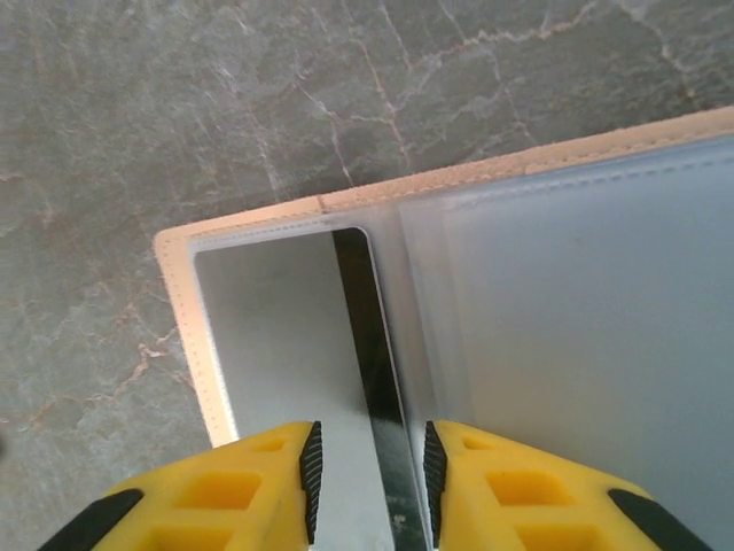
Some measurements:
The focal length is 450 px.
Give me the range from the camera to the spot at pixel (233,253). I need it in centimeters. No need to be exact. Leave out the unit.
12
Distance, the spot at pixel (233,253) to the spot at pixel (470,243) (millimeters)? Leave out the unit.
64
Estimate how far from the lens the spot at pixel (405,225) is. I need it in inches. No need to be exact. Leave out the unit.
3
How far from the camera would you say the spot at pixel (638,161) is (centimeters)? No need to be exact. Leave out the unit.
7
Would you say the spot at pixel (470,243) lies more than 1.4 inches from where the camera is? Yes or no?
Yes.
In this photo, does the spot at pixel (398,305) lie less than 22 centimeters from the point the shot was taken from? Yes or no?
Yes.
